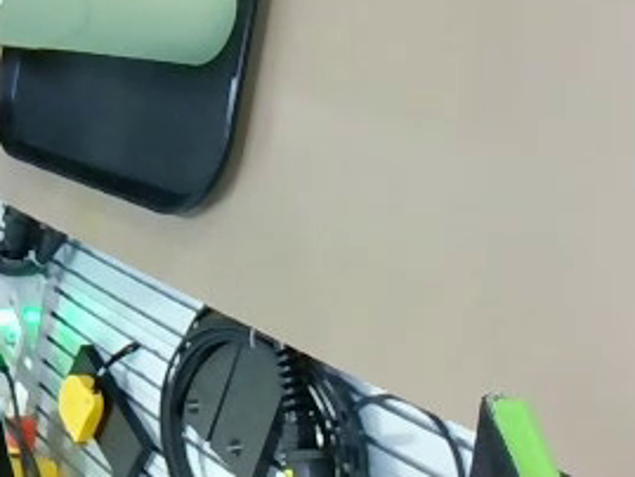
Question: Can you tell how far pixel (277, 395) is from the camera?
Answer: around 67.3 centimetres

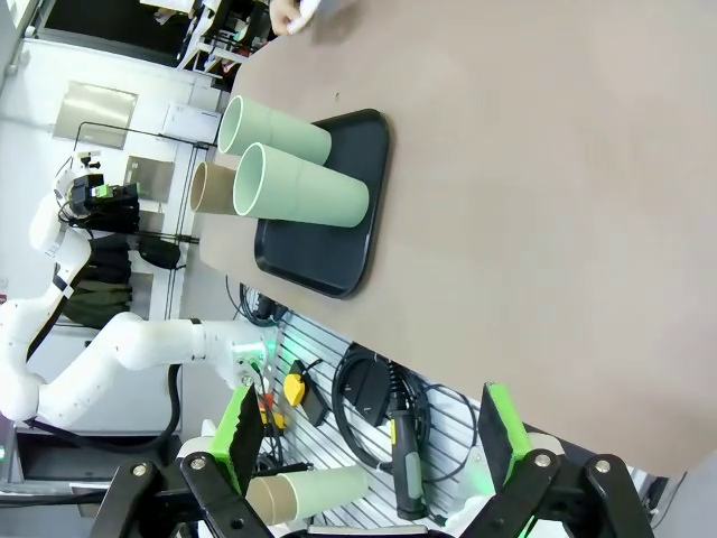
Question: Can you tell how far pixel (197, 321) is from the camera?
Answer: around 95.6 centimetres

